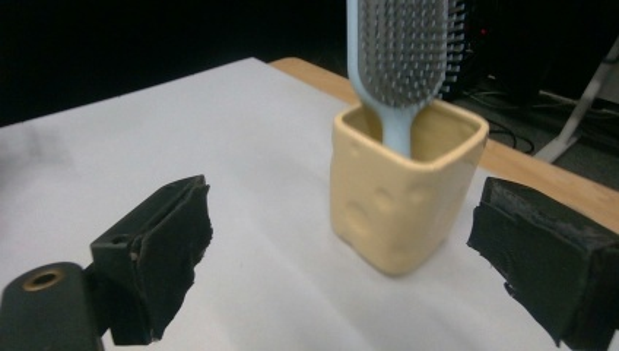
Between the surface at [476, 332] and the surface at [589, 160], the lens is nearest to the surface at [476, 332].
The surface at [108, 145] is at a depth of 39 centimeters.
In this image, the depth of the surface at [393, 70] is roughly 22 centimeters.
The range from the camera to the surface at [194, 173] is 35 centimeters.
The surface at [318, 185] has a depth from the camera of 33 centimeters.
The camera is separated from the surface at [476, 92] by 190 centimeters.
